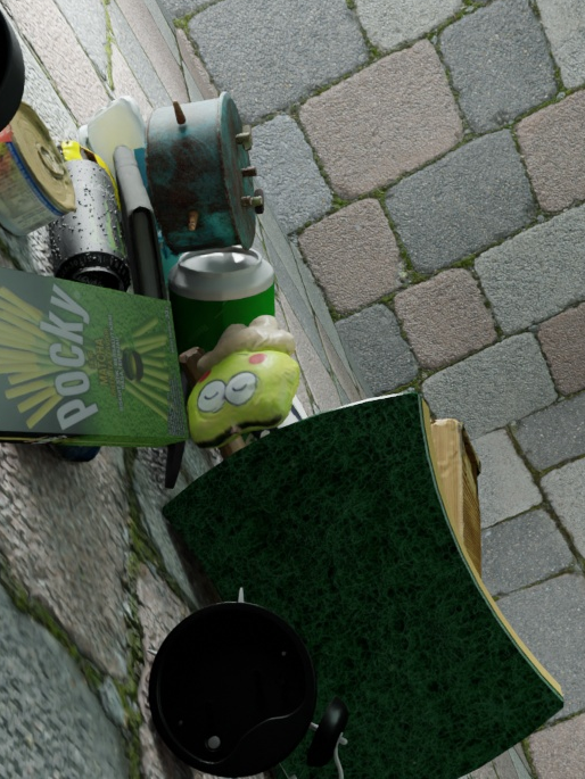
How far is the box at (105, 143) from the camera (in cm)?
100.8
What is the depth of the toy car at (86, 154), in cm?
92.0
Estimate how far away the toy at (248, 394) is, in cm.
75.6
